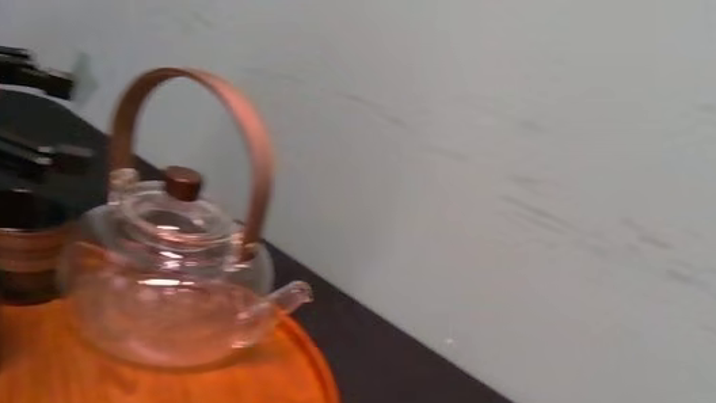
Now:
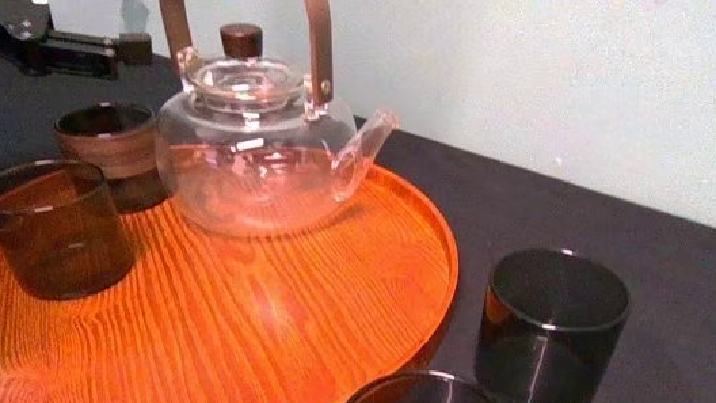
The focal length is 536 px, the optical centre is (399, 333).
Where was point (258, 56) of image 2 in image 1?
[193, 200]
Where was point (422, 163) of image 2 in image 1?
[326, 314]
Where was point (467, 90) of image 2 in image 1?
[381, 258]
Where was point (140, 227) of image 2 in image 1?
[20, 326]
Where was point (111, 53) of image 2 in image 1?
[47, 163]
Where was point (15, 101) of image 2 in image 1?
out of view
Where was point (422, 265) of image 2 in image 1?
out of view
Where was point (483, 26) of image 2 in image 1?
[406, 212]
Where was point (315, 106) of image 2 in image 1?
[238, 261]
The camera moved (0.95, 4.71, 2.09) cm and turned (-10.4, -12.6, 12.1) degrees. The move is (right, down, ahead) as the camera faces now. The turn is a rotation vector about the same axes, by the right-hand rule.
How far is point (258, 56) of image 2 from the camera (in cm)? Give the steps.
Match in image 1: (193, 200)
Lens distortion: small
With the camera's turn undone = (193, 200) rotated by (10.4, 12.6, -12.1) degrees = (279, 138)
Parallax in y = 138 − 56 = 82 px
Pixels from centre = 138 − 333 = -195 px
Depth = (focal length × move down − pixels from centre × move ahead) / parallax = (536 × 4.71 − (-195) × 2.09) / 82 = (2524.56 − (-407.55)) / 82 = 2932.11 / 82 = 35.8 cm
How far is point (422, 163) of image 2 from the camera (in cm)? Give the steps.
Match in image 1: (326, 314)
Lens distortion: small
With the camera's turn undone = (326, 314) rotated by (10.4, 12.6, -12.1) degrees = (431, 219)
Parallax in y = 219 − 163 = 56 px
Pixels from centre = 219 − 333 = -114 px
Depth = (focal length × move down − pixels from centre × move ahead) / parallax = (536 × 4.71 − (-114) × 2.09) / 56 = (2524.56 − (-238.26)) / 56 = 2762.82 / 56 = 49.3 cm
